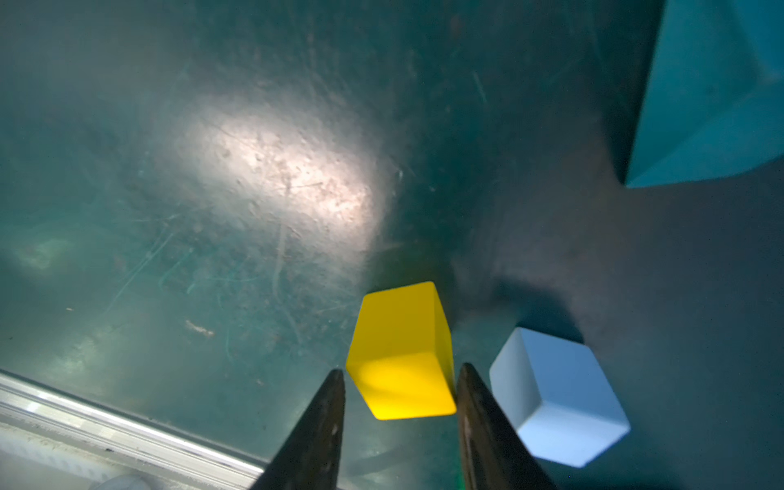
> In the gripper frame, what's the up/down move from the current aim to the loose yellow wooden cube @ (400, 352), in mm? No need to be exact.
17 mm up
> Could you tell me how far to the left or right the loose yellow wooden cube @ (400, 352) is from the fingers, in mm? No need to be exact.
3 mm to the right
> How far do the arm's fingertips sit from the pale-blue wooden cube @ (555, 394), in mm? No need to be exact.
Approx. 54 mm
